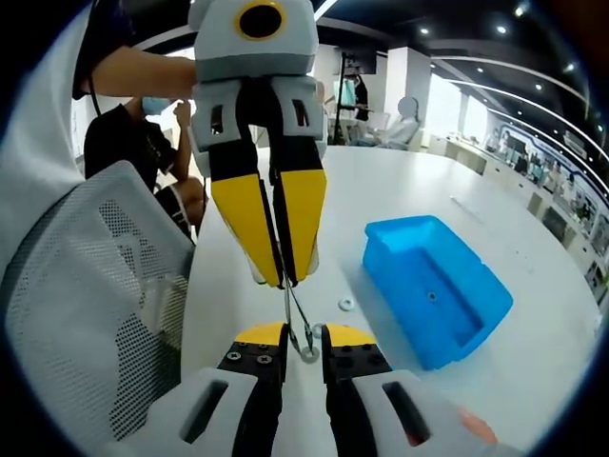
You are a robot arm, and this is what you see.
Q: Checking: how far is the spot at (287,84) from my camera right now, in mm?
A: 102 millimetres, roughly.
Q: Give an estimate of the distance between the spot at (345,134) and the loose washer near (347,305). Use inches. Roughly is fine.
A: Somewhere around 92 inches.
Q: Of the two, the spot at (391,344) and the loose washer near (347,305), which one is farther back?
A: The loose washer near (347,305) is deeper.
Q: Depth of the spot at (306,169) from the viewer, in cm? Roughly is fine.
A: 9 centimetres or so.
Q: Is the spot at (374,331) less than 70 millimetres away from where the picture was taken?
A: no
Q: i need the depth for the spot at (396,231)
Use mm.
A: It's about 228 millimetres away.
